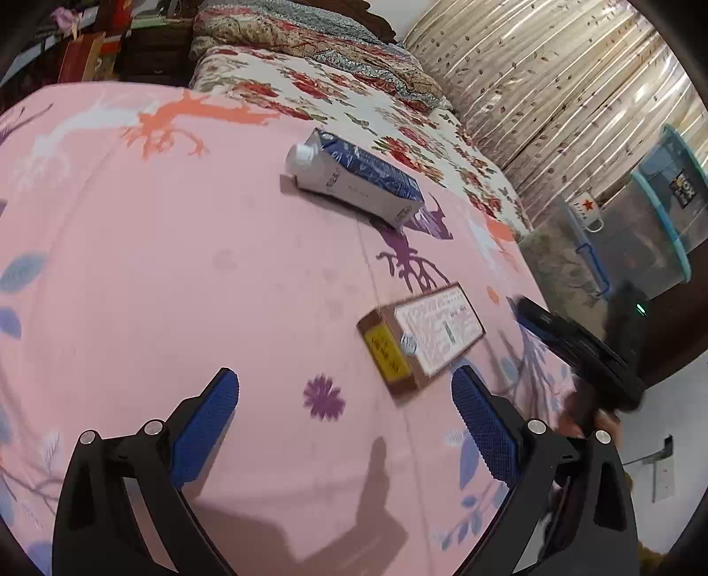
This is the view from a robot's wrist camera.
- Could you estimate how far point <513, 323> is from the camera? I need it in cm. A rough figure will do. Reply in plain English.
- From the lens, point <513, 323> is about 34 cm away.
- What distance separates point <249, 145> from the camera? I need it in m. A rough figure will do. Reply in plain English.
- The range from the camera to point <249, 145> is 0.23 m.
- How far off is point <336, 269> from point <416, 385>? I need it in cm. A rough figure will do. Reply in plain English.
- distance from point <416, 385> to point <336, 269> is roughly 10 cm
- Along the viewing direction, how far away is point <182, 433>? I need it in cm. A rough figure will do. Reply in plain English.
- Measured from the camera, point <182, 433> is 7 cm away.
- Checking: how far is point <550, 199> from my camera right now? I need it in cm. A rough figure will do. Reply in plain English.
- Point <550, 199> has a depth from the camera of 106 cm.
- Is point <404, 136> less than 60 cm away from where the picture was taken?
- no
